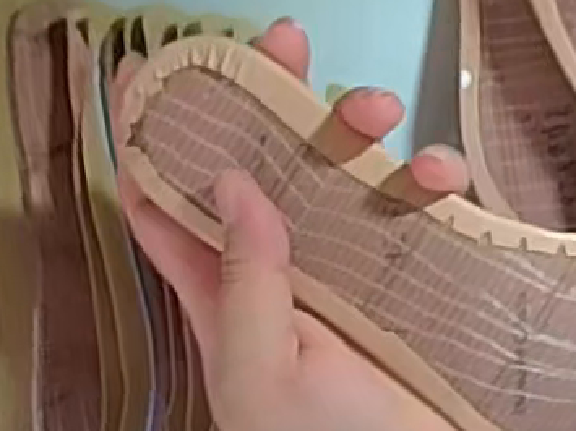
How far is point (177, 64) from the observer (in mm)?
284

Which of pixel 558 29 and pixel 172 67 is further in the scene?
pixel 558 29

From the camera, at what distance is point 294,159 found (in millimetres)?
284

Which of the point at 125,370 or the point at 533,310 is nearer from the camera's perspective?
the point at 533,310

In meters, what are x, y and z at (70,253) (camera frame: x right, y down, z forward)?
(-0.082, 0.015, 0.387)

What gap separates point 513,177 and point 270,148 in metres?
0.143

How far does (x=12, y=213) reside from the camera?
1.270 ft

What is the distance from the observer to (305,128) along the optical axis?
283mm

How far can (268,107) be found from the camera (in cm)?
28.3

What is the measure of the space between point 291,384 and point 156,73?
9.7 centimetres

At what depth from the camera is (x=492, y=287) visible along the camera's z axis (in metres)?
0.276

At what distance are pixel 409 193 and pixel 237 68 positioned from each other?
0.060 metres

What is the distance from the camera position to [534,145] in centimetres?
38.4

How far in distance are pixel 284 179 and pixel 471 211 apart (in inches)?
2.17

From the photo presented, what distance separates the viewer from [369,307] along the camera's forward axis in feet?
0.933

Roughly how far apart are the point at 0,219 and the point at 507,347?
0.675 ft

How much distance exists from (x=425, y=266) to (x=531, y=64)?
14.1 cm

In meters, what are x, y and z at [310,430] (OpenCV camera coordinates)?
(0.006, 0.058, 0.263)

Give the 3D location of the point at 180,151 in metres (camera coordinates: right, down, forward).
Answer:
(-0.030, -0.018, 0.289)

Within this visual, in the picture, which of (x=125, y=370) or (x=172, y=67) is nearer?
(x=172, y=67)

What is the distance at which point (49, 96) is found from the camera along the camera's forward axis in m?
0.408
